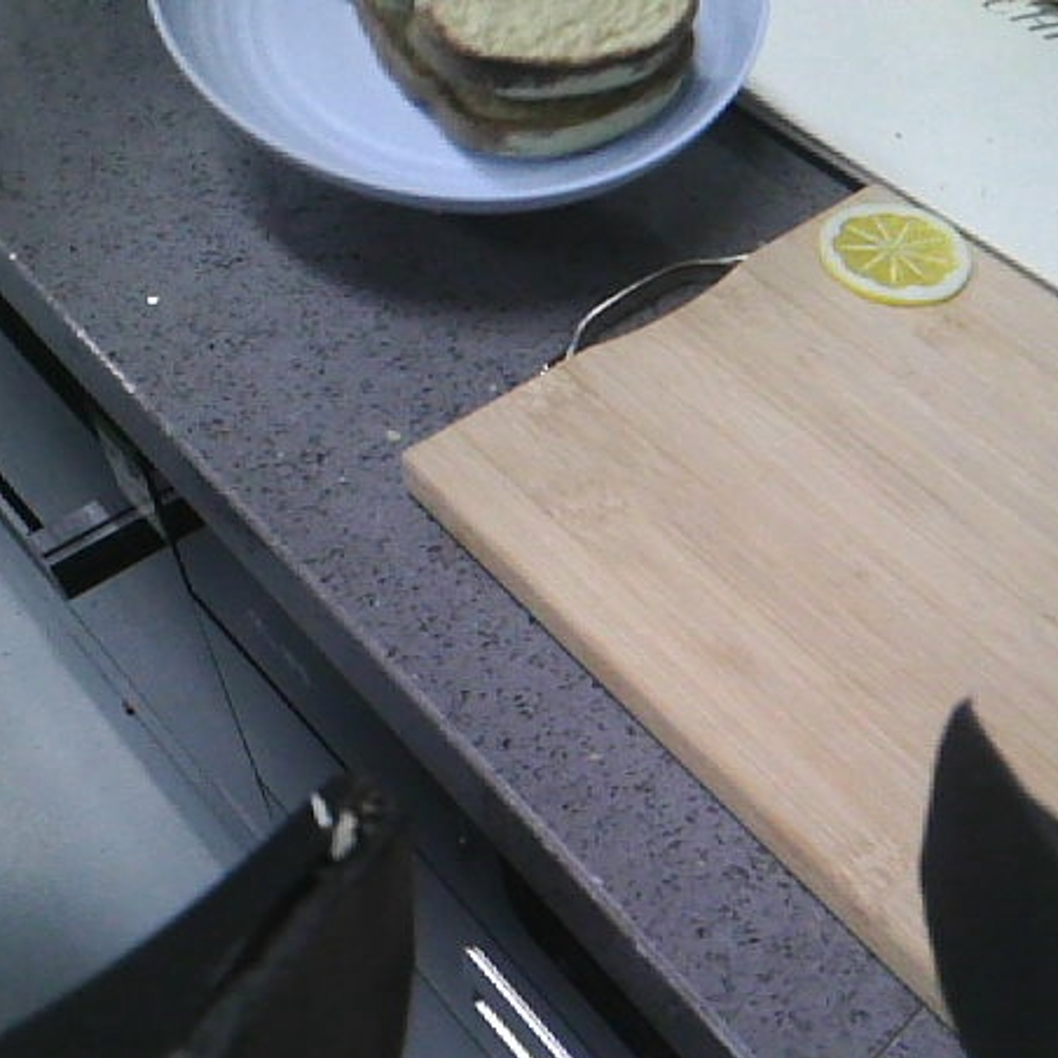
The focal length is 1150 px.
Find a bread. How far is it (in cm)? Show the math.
Location: (516, 76)
Opposite edges: (396, 78), (682, 78)
Size in pixels = 682 - 396 = 286 px
True size: about 11.0 cm
Depth = focal length * true size / size in pixels = 1150 * 11.0 / 286 = 44.2 cm
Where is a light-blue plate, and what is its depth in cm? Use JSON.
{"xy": [293, 71], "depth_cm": 47.4}
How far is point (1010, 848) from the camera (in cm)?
9.3
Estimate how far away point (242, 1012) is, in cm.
7.5
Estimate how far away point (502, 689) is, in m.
0.329
